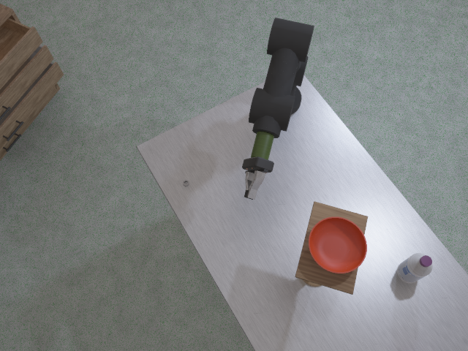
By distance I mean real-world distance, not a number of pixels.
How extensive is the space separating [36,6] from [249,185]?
222.0 centimetres

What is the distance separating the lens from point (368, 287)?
1.334 m

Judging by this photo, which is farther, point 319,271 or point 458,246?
point 458,246

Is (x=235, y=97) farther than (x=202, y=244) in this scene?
Yes

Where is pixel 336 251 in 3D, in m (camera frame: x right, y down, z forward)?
(0.251, 0.188, 1.095)

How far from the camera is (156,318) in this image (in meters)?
1.945

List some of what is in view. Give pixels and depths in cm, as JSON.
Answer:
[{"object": "bottle", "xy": [414, 268], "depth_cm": 124.6}]

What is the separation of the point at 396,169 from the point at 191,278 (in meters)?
1.148

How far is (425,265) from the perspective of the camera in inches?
47.88

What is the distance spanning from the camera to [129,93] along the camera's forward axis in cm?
243.8

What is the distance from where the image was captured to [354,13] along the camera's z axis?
2.674 m

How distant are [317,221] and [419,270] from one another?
1.158 ft

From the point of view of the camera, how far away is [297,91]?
5.206 feet

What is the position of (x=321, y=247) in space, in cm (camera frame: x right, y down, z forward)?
(21.6, 17.8, 110.0)

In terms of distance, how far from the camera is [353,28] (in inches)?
103.39

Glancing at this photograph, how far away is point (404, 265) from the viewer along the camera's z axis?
1293 millimetres

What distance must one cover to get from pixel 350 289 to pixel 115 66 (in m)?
1.946
